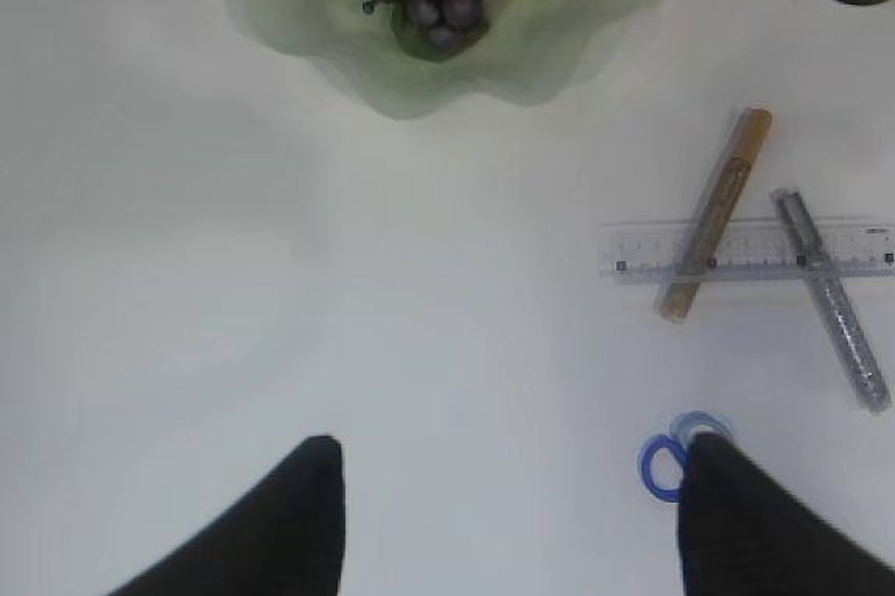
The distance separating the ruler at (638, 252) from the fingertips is 322 mm.
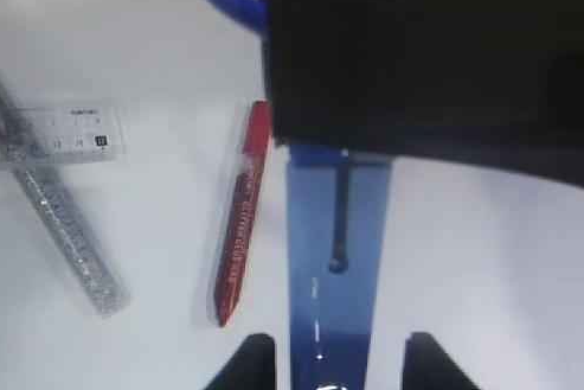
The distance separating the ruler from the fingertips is 223 mm.
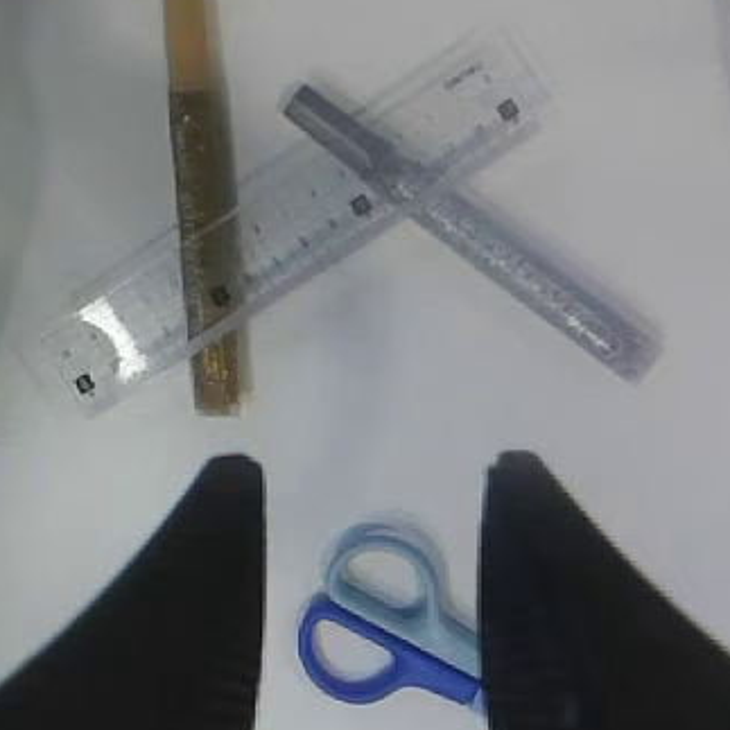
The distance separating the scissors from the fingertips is 230 mm.
